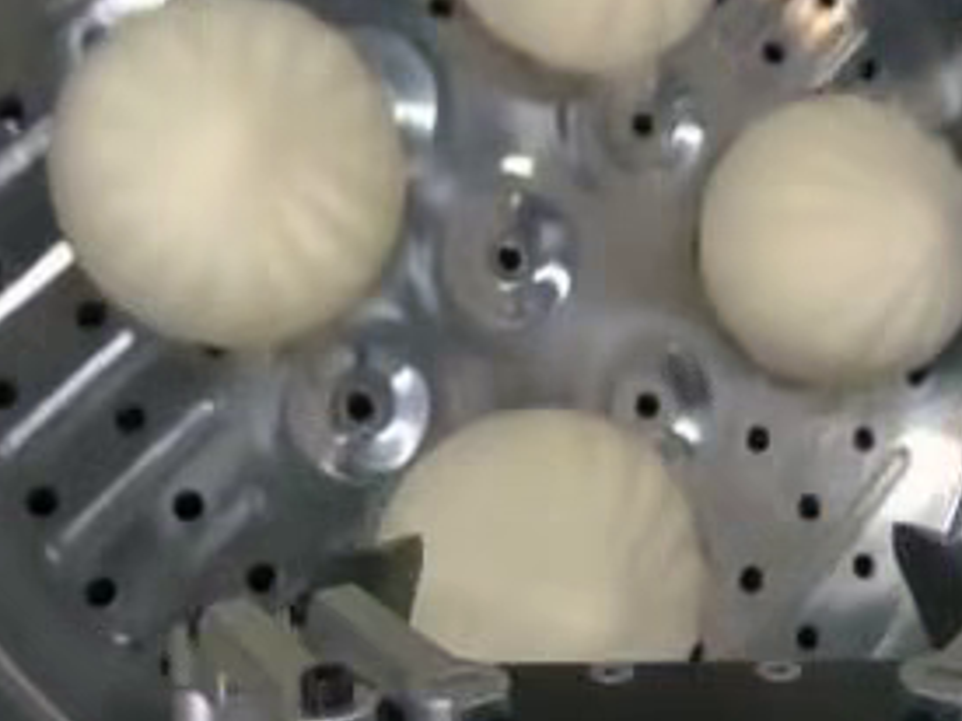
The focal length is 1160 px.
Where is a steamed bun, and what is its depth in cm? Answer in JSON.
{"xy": [229, 152], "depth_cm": 23.3}
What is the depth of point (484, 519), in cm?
25.4
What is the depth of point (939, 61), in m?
0.32
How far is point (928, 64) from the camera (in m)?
0.32
